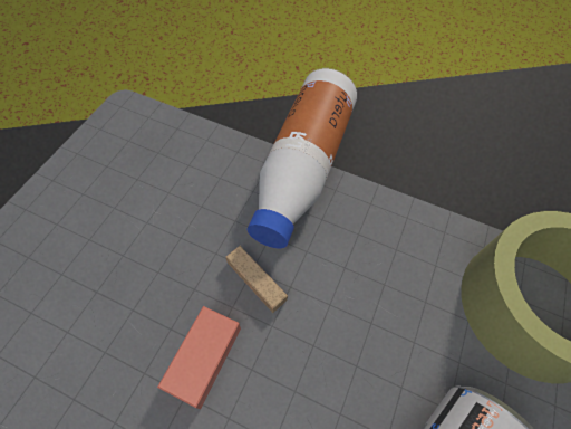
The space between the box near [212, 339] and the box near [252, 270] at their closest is 2.3cm.
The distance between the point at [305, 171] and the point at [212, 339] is 12.5cm.
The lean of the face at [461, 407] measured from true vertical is 34 deg.
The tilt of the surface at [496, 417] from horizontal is 21 deg.
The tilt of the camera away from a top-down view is 30 deg.
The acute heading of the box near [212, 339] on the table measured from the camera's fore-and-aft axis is 22 deg.
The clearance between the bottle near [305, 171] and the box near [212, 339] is 5.8cm.
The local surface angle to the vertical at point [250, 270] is 89 deg.
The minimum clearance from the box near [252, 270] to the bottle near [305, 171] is 1.0cm.
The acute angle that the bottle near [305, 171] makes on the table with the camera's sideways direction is 70 deg.
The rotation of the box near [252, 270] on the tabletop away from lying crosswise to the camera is 47 deg.
